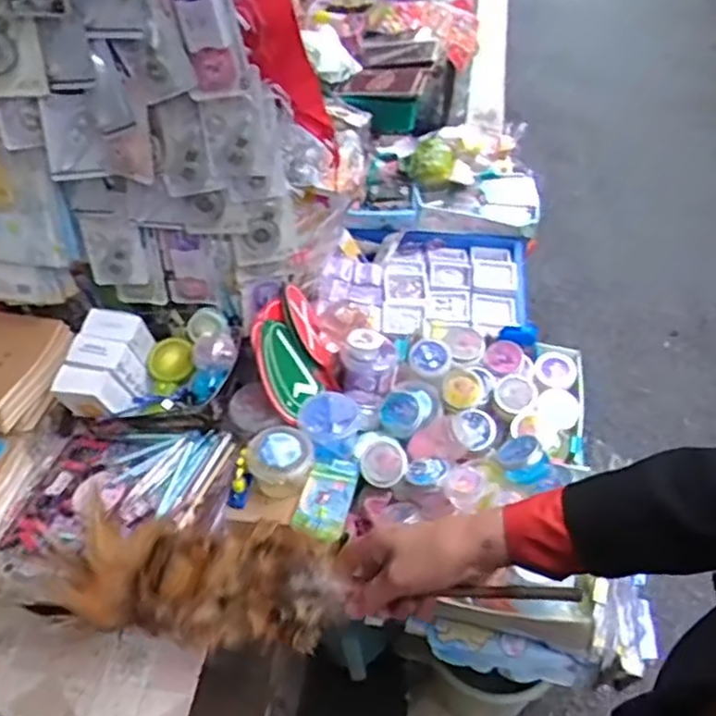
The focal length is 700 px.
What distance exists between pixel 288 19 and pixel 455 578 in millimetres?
733

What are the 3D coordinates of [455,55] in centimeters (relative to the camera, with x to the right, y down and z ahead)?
(30.6, -94.7, 215.8)

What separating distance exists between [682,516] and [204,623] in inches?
14.64

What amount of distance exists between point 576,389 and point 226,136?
2.364ft

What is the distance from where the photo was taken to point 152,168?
0.952 meters

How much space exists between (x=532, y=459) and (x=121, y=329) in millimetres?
666

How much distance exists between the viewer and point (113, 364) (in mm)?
1076

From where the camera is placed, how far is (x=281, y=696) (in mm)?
1193

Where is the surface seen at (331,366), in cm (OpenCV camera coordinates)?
(-4.7, 1.5, 124.1)

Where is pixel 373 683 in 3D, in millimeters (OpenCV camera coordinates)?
(29, 614, 1325)

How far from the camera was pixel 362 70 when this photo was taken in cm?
179.4

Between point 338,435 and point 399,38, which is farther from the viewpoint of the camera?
point 399,38

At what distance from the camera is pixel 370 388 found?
1.198 m

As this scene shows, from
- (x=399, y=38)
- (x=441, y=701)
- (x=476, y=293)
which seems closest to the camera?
(x=441, y=701)

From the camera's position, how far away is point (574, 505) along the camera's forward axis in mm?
489

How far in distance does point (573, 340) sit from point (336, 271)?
35.34 inches

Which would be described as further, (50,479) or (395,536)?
(50,479)

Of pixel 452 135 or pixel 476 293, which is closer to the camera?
pixel 476 293

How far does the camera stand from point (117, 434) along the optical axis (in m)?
1.149

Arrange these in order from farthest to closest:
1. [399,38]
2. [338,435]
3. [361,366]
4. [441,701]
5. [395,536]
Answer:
1. [399,38]
2. [441,701]
3. [361,366]
4. [338,435]
5. [395,536]

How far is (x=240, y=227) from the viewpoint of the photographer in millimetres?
1077

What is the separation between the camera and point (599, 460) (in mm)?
1074

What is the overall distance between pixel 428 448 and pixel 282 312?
337 mm
